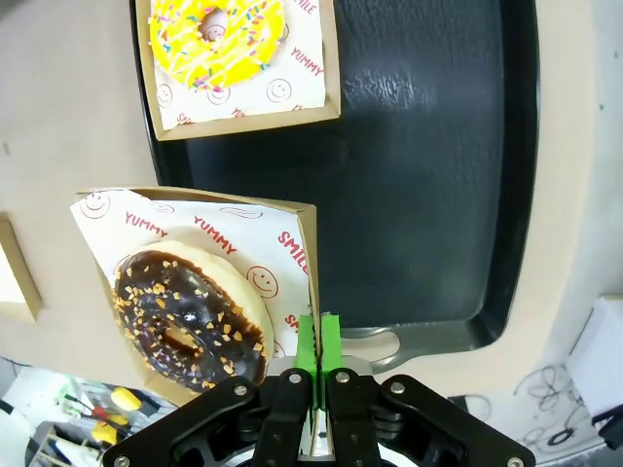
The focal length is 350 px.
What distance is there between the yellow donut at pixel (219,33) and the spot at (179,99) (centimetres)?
They're about 5 centimetres apart.

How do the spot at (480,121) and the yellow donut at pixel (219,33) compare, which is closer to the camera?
The nearer one is the yellow donut at pixel (219,33).

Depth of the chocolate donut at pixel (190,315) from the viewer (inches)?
Close to 5 inches.

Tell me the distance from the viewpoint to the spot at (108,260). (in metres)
Looks like 0.15 metres.

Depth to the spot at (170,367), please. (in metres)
I'd estimate 0.15 metres.

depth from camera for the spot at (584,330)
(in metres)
It's about 1.37 metres away.

